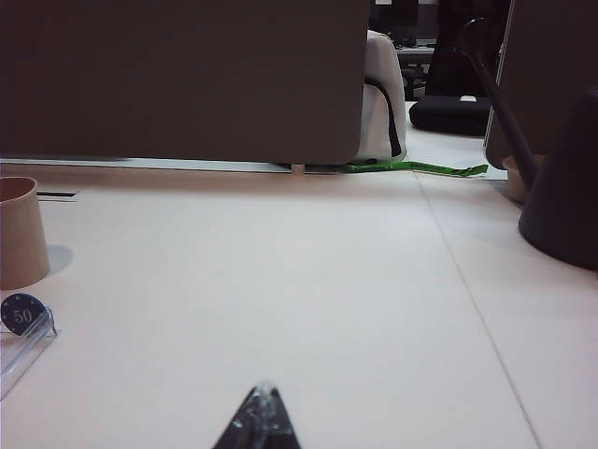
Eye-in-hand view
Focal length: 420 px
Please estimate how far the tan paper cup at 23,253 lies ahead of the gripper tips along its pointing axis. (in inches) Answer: 10.4 in
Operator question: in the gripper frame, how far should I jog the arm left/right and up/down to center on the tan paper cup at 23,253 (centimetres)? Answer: left by 26.4 cm and down by 15.5 cm
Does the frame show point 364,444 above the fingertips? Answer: no
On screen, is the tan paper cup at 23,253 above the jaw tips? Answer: yes
